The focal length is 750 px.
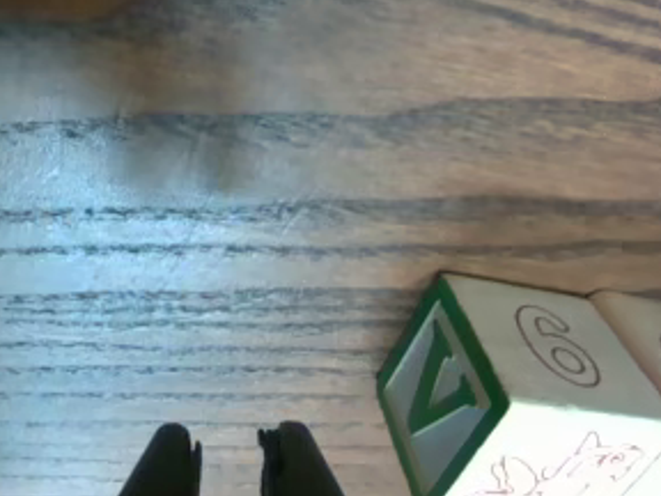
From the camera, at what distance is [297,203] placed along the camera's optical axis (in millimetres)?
116

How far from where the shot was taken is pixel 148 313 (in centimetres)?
12.3

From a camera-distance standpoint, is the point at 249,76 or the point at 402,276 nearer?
the point at 249,76

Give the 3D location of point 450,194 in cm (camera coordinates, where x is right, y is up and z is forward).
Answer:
(1.8, 0.9, 12.2)

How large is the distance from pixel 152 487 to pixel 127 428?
0.070 meters

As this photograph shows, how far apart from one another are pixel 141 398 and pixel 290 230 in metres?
0.045

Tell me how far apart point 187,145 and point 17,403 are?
2.40 inches

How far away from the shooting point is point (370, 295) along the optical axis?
132 millimetres

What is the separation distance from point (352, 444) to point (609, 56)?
0.089 meters

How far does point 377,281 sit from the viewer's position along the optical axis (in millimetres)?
130

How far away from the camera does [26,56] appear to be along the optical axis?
0.092m

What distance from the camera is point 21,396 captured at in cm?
12.9

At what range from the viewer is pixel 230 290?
124 millimetres

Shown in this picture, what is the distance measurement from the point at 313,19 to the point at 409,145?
0.026m

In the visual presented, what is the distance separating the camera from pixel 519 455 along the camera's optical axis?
0.379ft

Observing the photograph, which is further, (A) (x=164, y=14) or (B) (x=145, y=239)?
(B) (x=145, y=239)

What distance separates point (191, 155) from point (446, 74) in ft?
0.125

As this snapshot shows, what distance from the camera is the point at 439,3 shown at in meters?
0.101

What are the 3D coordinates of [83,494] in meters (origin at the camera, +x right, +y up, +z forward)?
(-0.051, -0.051, 0.150)

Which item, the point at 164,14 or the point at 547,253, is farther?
the point at 547,253

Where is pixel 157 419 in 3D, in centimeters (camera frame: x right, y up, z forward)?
(-3.3, -3.2, 14.0)
